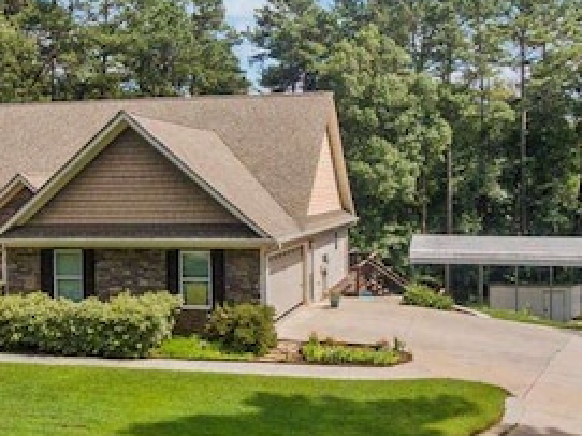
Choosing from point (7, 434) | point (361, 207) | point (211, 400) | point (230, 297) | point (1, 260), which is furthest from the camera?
point (361, 207)

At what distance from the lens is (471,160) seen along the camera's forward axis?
47.5 m

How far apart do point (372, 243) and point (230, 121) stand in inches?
654

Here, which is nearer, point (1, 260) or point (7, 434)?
point (7, 434)

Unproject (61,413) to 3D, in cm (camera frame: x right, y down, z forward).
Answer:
(-353, 301, 1258)

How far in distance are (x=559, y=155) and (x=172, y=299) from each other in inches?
1391

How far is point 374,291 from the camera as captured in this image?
105ft

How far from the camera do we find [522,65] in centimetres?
4795

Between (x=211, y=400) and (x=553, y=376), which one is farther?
(x=553, y=376)

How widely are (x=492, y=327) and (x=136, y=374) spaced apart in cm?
1091

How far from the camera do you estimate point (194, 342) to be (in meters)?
18.3

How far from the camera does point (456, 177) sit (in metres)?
47.0

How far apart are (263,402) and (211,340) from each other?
5.25 meters

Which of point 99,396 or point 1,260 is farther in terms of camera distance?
point 1,260

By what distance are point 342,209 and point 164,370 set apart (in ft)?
52.5

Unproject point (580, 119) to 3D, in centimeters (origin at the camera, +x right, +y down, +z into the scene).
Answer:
(1772, -604, 4894)

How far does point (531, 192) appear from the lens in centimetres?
4857

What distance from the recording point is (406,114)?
43.2 m

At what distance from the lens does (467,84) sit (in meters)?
48.6

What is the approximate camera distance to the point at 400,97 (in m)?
42.7

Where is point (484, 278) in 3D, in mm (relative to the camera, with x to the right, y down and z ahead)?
(9034, 2794, 37534)

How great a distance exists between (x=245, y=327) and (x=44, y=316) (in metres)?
4.34

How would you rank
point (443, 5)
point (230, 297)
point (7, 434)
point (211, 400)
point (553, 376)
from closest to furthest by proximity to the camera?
point (7, 434) → point (211, 400) → point (553, 376) → point (230, 297) → point (443, 5)
